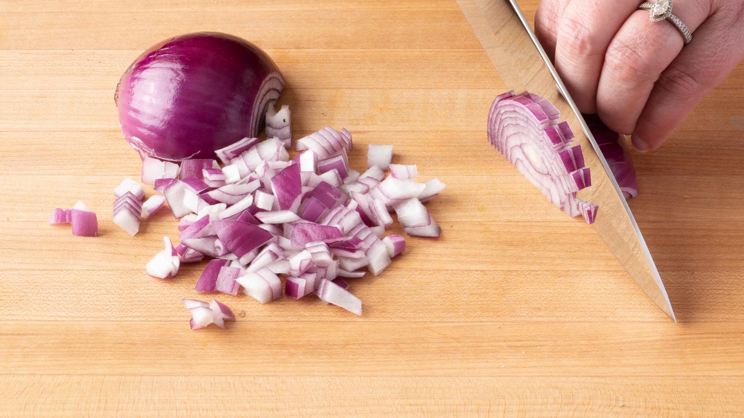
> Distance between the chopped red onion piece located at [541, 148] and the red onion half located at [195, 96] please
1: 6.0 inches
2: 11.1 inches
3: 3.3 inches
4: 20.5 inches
1
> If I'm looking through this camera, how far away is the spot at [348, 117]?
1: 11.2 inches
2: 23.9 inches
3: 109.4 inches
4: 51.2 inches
2
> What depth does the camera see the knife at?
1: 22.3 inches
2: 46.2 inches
1
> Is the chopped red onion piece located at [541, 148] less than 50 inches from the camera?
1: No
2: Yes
2
